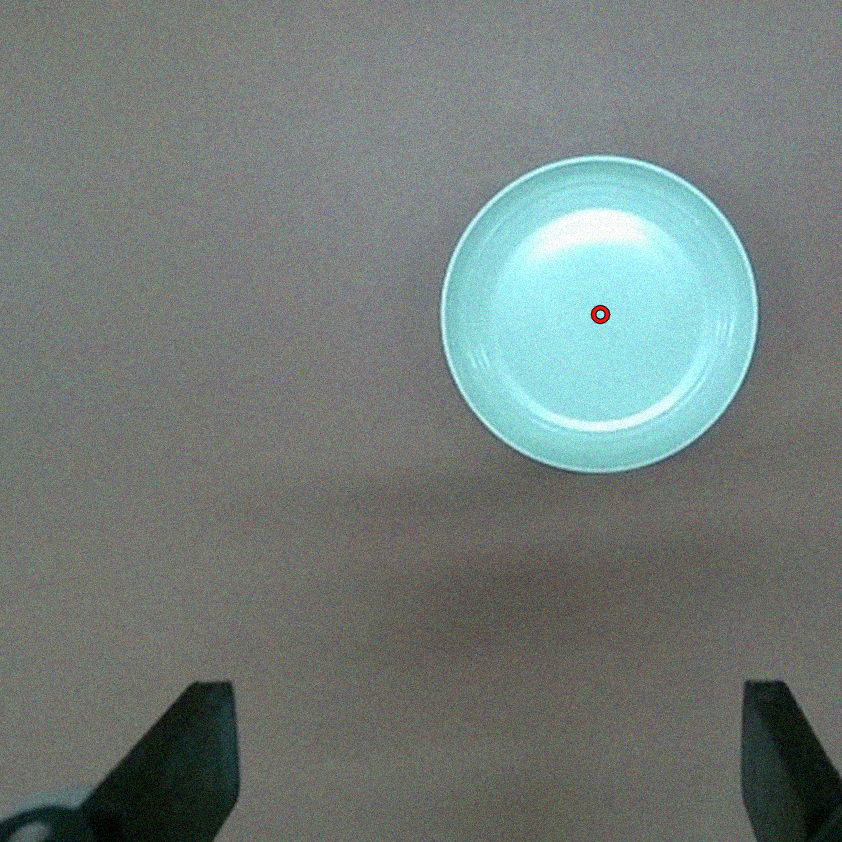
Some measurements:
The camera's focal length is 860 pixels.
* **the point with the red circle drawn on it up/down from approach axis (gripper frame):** Up: 0.067 meters
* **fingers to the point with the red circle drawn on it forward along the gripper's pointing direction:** 0.399 meters
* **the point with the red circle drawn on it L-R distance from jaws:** Right: 0.044 meters
